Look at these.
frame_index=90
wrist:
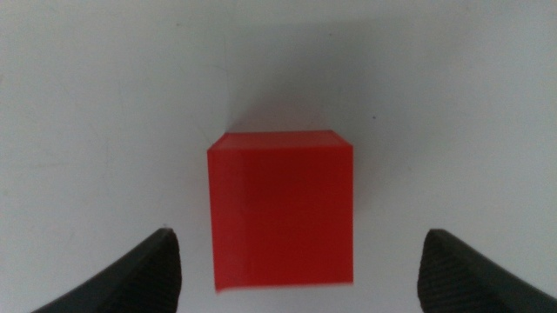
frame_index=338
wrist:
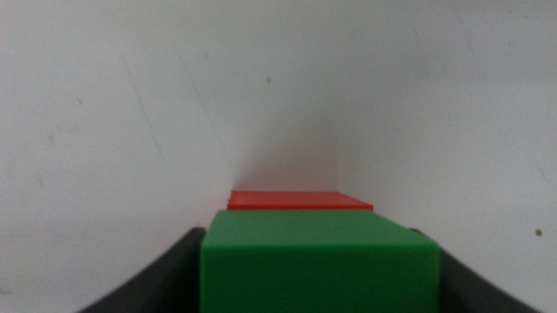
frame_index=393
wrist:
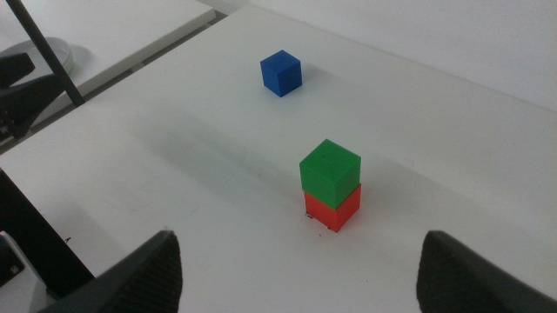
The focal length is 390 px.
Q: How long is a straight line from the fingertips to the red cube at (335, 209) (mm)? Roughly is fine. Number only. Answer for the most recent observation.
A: 343
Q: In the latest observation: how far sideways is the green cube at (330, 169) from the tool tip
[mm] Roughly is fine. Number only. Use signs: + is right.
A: 51
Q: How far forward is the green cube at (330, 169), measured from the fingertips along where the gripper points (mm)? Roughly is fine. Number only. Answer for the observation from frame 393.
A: 301
